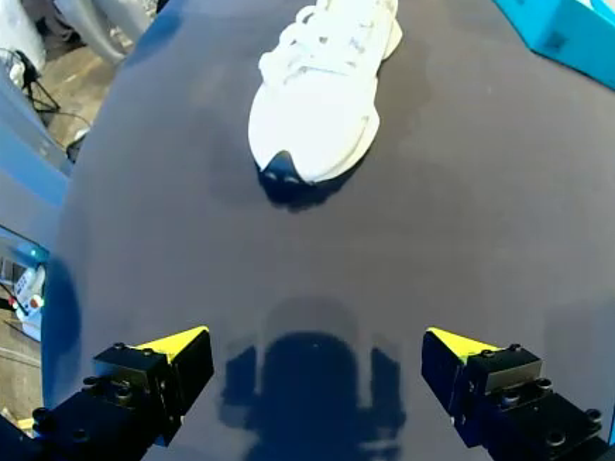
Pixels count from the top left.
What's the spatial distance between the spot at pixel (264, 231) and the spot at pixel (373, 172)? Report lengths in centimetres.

10.5 cm.

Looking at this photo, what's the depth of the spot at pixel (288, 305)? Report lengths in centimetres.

21.6 cm.

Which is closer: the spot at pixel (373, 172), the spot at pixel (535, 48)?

The spot at pixel (373, 172).

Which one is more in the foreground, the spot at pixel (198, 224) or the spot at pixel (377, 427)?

The spot at pixel (377, 427).

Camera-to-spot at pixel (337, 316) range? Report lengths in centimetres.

21.2 cm.

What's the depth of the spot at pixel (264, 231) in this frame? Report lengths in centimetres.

23.5 cm.

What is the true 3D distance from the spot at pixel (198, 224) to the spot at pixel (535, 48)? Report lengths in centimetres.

56.4 cm.

